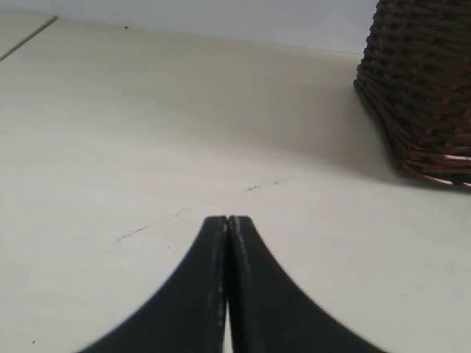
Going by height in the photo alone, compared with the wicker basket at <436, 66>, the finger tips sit lower.
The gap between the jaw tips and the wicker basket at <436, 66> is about 33cm.
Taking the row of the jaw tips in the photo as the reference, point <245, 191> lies above it.
